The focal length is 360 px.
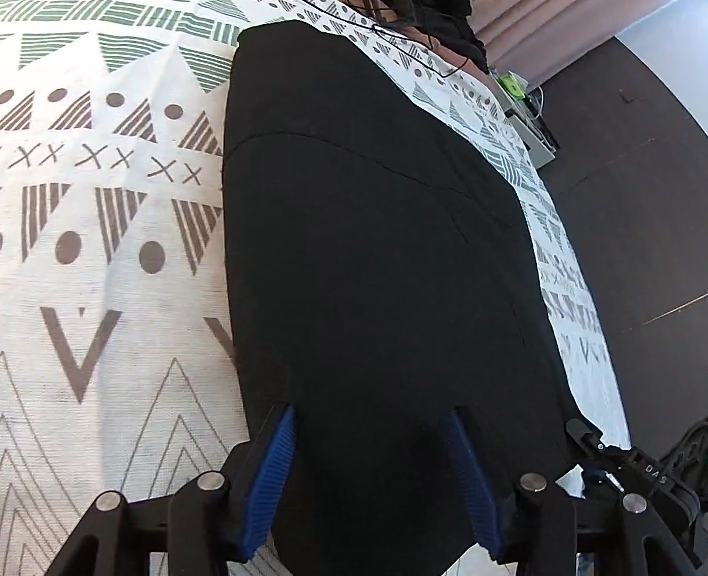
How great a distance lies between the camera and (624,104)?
127.2cm

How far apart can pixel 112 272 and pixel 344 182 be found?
0.486ft

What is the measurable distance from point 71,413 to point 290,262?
12.7 centimetres

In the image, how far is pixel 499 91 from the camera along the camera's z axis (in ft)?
4.35

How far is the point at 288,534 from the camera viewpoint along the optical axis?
0.12m

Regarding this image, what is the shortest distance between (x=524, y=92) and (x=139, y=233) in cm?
178.2

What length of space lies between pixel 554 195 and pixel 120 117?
185.3cm

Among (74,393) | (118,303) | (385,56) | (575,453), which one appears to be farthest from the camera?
(385,56)

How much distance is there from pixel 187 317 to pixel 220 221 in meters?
0.07

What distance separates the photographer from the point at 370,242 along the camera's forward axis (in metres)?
0.21

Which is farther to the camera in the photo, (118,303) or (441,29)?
(441,29)

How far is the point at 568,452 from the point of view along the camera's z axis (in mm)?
272

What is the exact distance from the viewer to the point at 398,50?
22.99 inches

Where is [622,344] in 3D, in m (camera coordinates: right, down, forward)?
(1.181, 0.220, 1.265)

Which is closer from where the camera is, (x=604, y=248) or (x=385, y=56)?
(x=385, y=56)

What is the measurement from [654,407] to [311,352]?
166.5 cm

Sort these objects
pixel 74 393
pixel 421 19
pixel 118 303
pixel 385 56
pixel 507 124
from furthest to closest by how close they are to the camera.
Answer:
pixel 507 124
pixel 421 19
pixel 385 56
pixel 118 303
pixel 74 393

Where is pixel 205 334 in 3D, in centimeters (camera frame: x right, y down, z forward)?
(-7.4, 2.2, 16.8)

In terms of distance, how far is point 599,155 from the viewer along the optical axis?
1402mm

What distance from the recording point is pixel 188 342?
16.0 centimetres

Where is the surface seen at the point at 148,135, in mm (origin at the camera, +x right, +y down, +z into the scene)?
(-134, -103, 195)

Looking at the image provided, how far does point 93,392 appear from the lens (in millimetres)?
121

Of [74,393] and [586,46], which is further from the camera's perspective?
[586,46]
